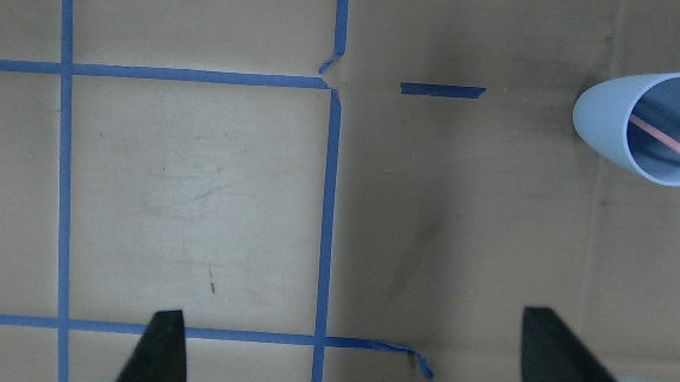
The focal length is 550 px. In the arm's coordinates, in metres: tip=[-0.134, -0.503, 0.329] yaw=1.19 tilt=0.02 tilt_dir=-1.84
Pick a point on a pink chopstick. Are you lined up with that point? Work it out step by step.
Pink chopstick: pixel (659, 135)
Going straight down, the gripper lands at: (336, 140)
Gap right in the picture ~ 0.260 m
Gap up in the picture ~ 0.010 m
Picture right, in the arm's axes = (cos(yaw), sin(yaw)) = (cos(1.19), sin(1.19)) = (0.372, 0.928)
Picture up, in the arm's axes = (-sin(yaw), cos(yaw)) = (-0.928, 0.372)
Move = gap right * picture right + gap up * picture up = 0.260 * (0.372, 0.928) + 0.010 * (-0.928, 0.372) = (0.087, 0.245) m
New position = tip + move = (-0.134, -0.503) + (0.087, 0.245) = (-0.047, -0.258) m
Distance to move = sqrt(0.087**2 + 0.245**2) = 0.260 m
Lined up (within 0.02 m)? 0.260 >= 0.02, so no
